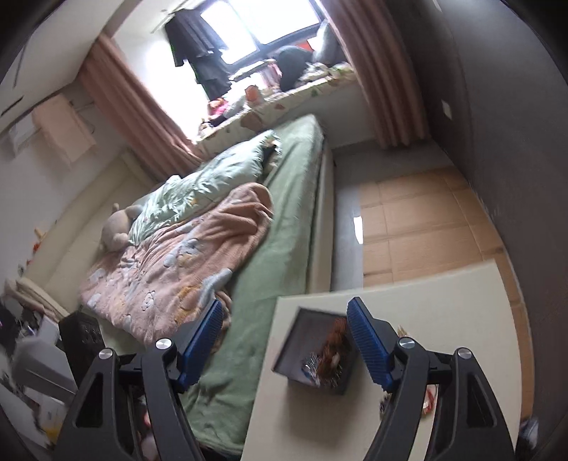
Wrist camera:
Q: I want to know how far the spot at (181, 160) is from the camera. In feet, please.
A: About 6.3 ft
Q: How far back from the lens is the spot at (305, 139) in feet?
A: About 3.5 ft
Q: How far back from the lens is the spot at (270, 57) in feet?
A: About 6.0 ft
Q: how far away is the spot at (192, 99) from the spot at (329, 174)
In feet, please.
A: About 6.5 ft
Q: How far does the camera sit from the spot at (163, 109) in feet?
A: About 5.0 ft
